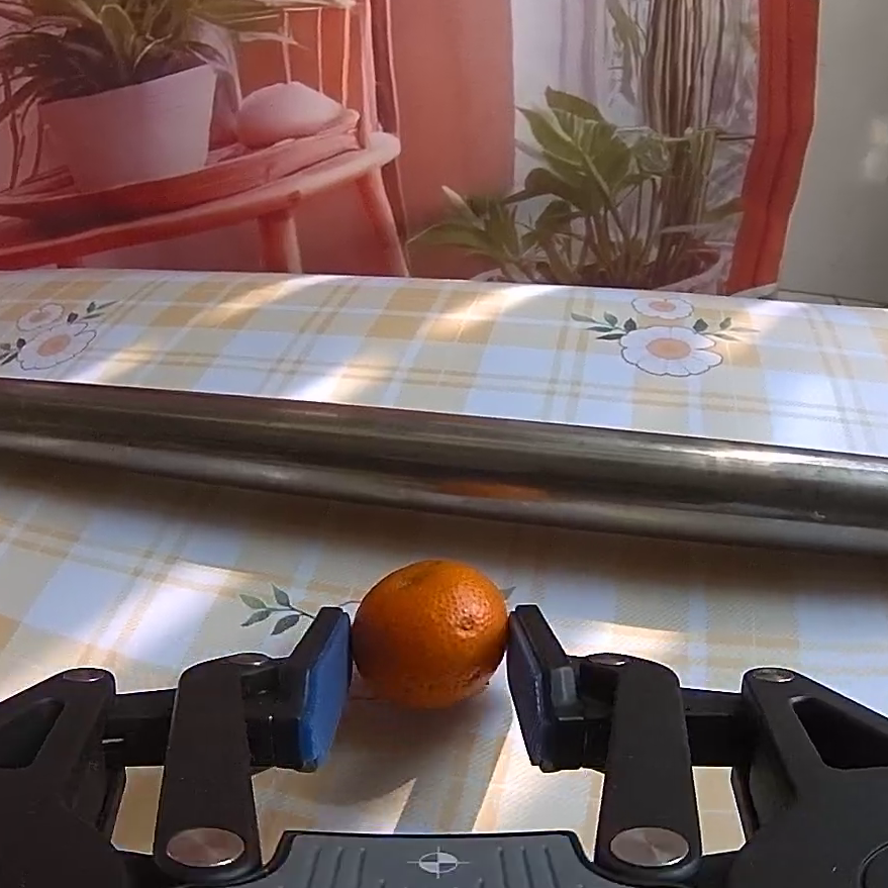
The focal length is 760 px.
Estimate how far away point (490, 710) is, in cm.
16.7
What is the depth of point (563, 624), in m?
0.18
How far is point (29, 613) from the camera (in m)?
0.20
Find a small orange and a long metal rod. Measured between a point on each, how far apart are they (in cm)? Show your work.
Small orange: at (432, 625), depth ≈ 13.8 cm
Long metal rod: at (556, 475), depth ≈ 19.3 cm
Offset in the image plane ≈ 4.1 cm
Depth offset = 19.3 - 13.8 = 5.5 cm
Distance = √(offset in the image plane² + depth offset²) = √(4.1² + 5.5²) = 6.9 cm
